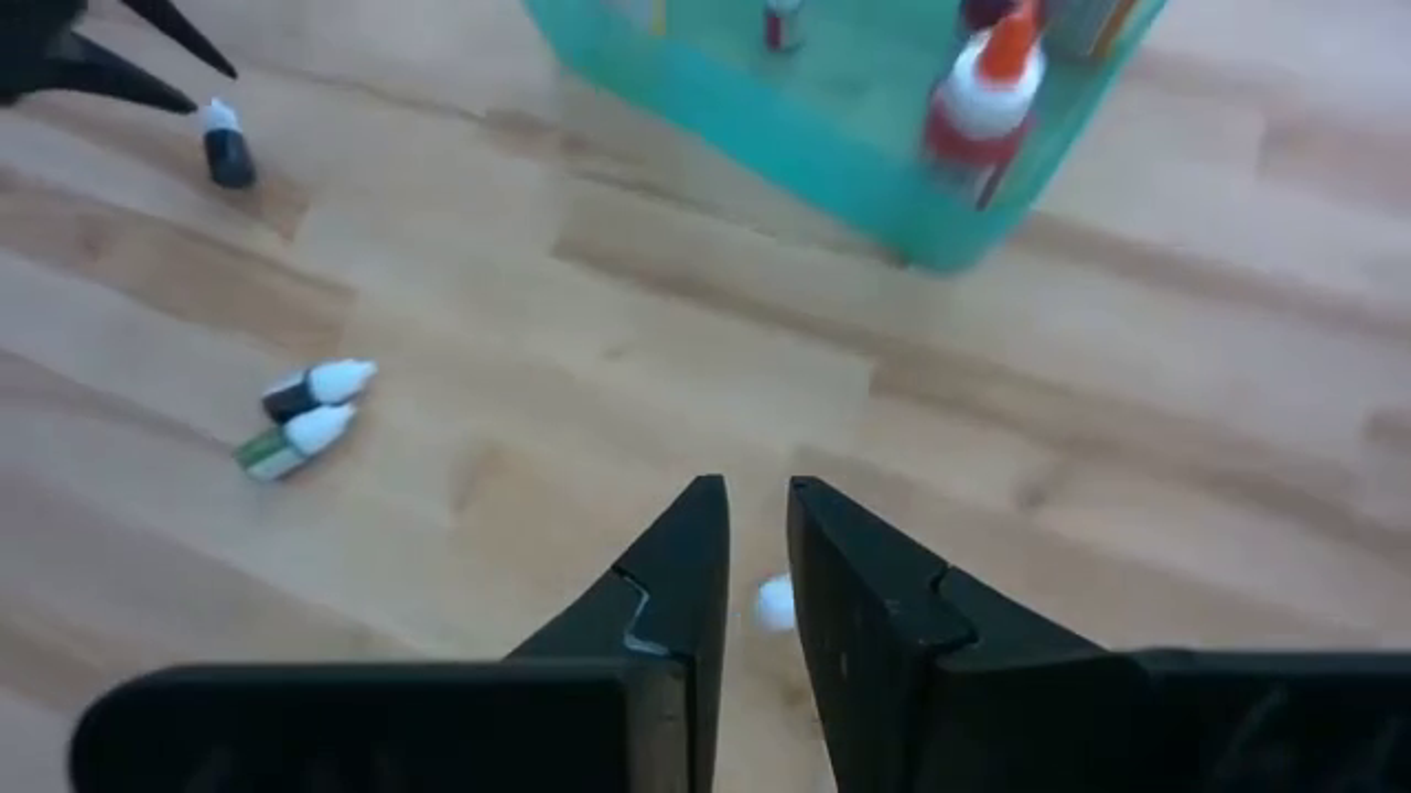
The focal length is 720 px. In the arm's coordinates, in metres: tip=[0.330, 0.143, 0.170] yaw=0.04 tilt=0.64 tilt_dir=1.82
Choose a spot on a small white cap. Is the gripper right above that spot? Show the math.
Small white cap: at (774, 600)
Spot straight below the gripper: (799, 563)
Gap right in the picture: about -0.009 m
Gap up in the picture: about -0.014 m
Picture right, in the arm's axes = (cos(yaw), sin(yaw)) = (cos(0.04), sin(0.04)) = (0.999, 0.040)
Picture up, in the arm's axes = (-sin(yaw), cos(yaw)) = (-0.040, 0.999)
Move = gap right * picture right + gap up * picture up = -0.009 * (0.999, 0.040) + (-0.014) * (-0.040, 0.999) = (-0.008, -0.014) m
New position = tip + move = (0.330, 0.143) + (-0.008, -0.014) = (0.322, 0.129) m
Distance to move = sqrt((-0.008)^2 + (-0.014)^2) = 0.016 m
Lined up (within 0.02 m)? 0.016 < 0.02, so yes
